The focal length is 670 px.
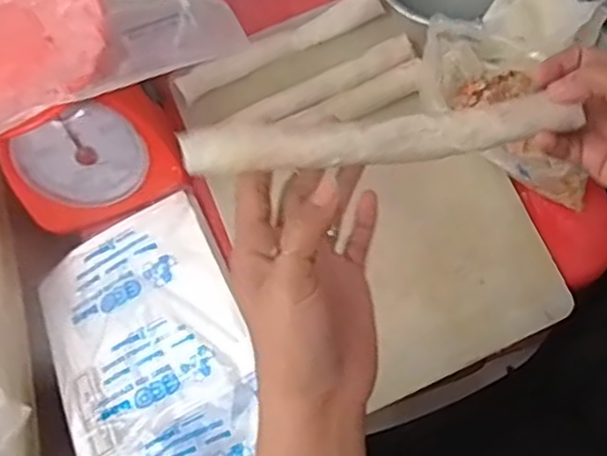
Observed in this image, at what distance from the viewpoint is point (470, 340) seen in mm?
573

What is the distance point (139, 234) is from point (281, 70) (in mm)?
211

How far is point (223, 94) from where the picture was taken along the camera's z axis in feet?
2.32

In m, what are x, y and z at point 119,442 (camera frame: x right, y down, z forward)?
(-0.148, 0.183, 0.620)

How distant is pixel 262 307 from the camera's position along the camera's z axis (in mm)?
359

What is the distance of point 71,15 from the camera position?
59.5 centimetres

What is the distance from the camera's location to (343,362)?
0.37m

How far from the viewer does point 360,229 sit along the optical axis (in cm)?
43.4

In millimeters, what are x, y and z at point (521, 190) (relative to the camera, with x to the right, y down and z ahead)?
(211, -36, 615)

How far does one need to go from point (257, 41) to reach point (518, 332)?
15.24 inches

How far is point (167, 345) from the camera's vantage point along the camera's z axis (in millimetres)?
633

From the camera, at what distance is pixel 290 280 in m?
0.35

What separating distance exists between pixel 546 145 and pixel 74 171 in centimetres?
44.4

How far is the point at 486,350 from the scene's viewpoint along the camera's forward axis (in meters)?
0.57

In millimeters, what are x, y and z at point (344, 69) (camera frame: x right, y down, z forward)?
(46, -155, 668)

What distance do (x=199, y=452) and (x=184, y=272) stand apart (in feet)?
0.53

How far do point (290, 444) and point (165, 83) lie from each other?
17.80 inches

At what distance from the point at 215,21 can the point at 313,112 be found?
5.12 inches
